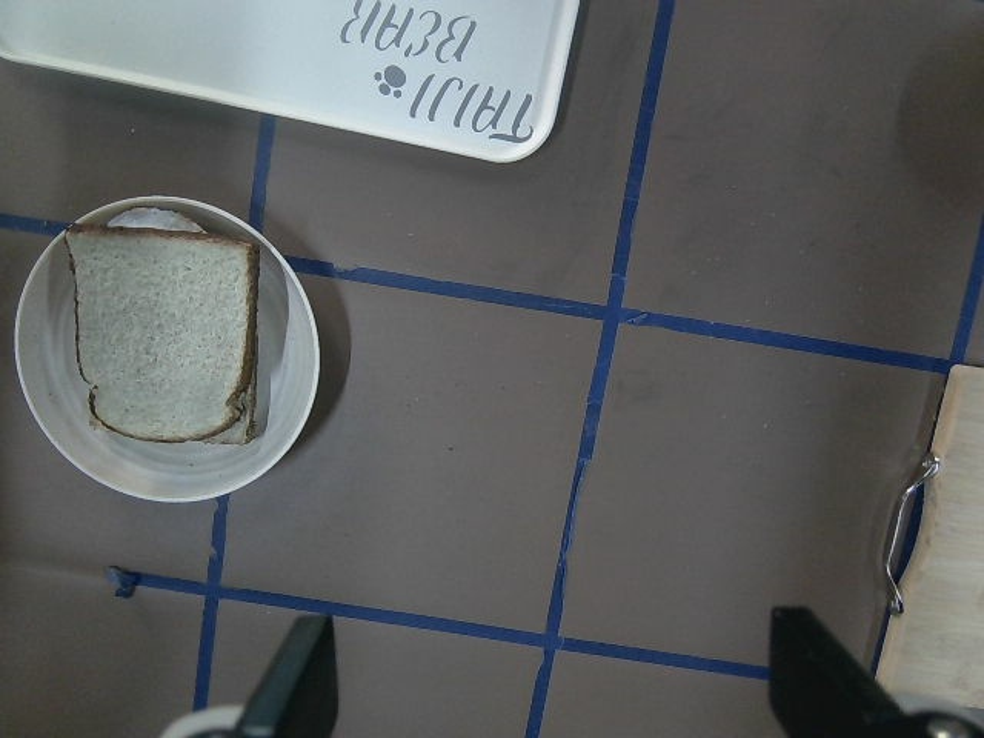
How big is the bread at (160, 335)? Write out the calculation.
Real size ≈ 13.7 cm
Opposite edges: (157, 440), (163, 231)
Size in pixels = √((163 - 157)² + (440 - 231)²) = 209 px
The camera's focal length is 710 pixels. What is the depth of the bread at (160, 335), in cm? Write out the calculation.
Distance from the camera = focal length × real size / size in pixels = 710 × 13.7 / 209 = 46.5 cm
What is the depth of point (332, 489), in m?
0.503
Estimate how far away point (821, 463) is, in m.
0.496
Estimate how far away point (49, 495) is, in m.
0.507
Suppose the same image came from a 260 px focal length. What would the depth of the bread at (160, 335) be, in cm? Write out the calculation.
Distance from the camera = focal length × real size / size in pixels = 260 × 13.7 / 209 = 17.0 cm
